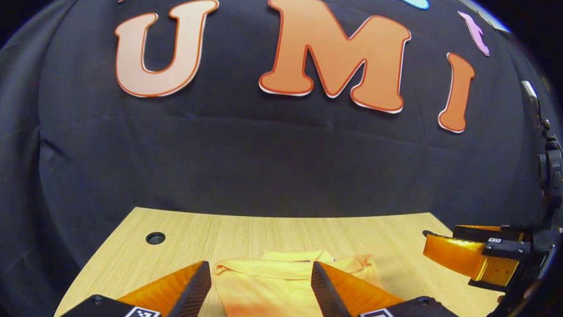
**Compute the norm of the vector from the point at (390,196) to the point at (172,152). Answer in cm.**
56.4 centimetres

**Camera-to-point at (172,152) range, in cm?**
39.4 centimetres

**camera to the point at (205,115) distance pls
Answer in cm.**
37.3 centimetres

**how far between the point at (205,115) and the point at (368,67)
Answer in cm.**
34.3 centimetres

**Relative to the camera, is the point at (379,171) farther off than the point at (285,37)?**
yes

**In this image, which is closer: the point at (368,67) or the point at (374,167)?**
the point at (368,67)

